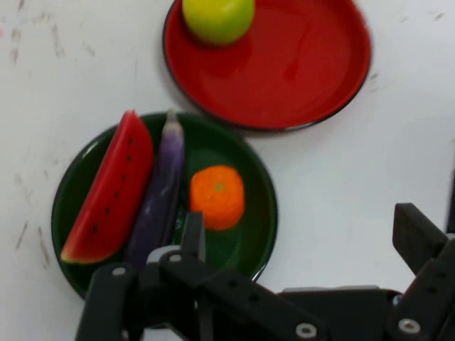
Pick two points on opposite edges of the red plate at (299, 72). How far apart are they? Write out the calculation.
Physical span ≈ 22.4 cm
Edge pixels: (167, 65), (370, 65)
Apparent span = 370 - 167 = 203 px
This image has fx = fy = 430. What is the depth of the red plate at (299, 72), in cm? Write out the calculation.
Depth = focal length × physical span / apparent span = 430 × 22.4 / 203 = 47.4 cm
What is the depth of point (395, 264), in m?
0.427
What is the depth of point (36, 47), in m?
0.520
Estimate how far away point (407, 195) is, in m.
0.454
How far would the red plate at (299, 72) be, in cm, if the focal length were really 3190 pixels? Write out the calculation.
Depth = focal length × physical span / apparent span = 3190 × 22.4 / 203 = 352.0 cm
